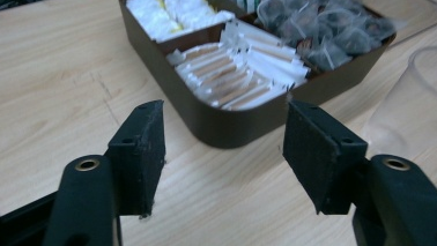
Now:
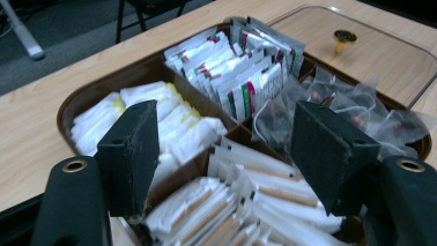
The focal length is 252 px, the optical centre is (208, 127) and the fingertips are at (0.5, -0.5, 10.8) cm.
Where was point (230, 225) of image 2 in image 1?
[226, 61]
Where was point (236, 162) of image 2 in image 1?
[239, 32]
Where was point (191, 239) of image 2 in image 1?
[198, 64]
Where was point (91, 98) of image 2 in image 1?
out of view
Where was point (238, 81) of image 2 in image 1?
out of view
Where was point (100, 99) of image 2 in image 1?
out of view
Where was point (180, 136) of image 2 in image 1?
[202, 21]
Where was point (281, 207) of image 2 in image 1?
[265, 57]
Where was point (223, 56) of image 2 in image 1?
out of view
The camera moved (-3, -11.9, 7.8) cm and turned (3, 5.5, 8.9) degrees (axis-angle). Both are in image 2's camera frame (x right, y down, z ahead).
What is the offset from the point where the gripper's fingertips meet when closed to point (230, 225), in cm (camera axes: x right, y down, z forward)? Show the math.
Match in image 1: (226, 61)
Lens distortion: small
Corrected for the turn = (226, 61) rotated by (-3, -5.5, -8.9) degrees = (193, 75)
Disparity in y = 75 - 225 = -150 px
Pixels from centre = 75 - 127 = -52 px
Depth = (focal length * move down - pixels from centre * move ahead) / disparity = (252 * (-11.9) - (-52) * 7.8) / (-150) = (-2998.8 - (-405.6)) / (-150) = -2593.2 / (-150) = 17.3 cm
Right of the camera = (x - centre x) * depth / focal length = (230 - 208) * 17.3 / 252 = 1.5 cm
Down from the camera = (y - centre y) * depth / focal length = (225 - 127) * 17.3 / 252 = 6.7 cm
Offset = (right, down, depth) - fingertips = (1.5, 6.7, 17.3) - (0.5, -0.5, 10.8) = (1.0, 7.2, 6.5) cm
Would closing now pinch that exact spot? no
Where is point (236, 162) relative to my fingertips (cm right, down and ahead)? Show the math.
Match in image 1: (239, 32)
Lens distortion: small
Corrected for the turn = (239, 32) rotated by (-3, -5.5, -8.9) degrees = (201, 45)
Disparity in y = 45 - 162 = -117 px
Pixels from centre = 45 - 127 = -82 px
Depth = (focal length * move down - pixels from centre * move ahead) / disparity = (252 * (-11.9) - (-82) * 7.8) / (-117) = (-2998.8 - (-639.6)) / (-117) = -2359.2 / (-117) = 20.2 cm
Right of the camera = (x - centre x) * depth / focal length = (236 - 208) * 20.2 / 252 = 2.2 cm
Down from the camera = (y - centre y) * depth / focal length = (162 - 127) * 20.2 / 252 = 2.8 cm
Offset = (right, down, depth) - fingertips = (2.2, 2.8, 20.2) - (0.5, -0.5, 10.8) = (1.7, 3.3, 9.4) cm
Would closing now pinch that exact spot? no
